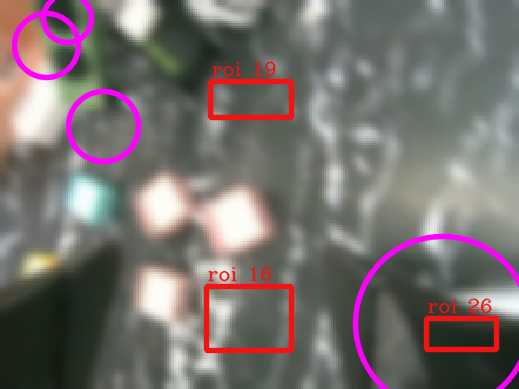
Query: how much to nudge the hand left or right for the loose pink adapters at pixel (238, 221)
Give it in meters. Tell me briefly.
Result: Probably 0.009 meters to the right.
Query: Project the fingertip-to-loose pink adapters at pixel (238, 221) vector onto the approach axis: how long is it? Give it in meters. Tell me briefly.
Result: Estimated 0.084 meters.
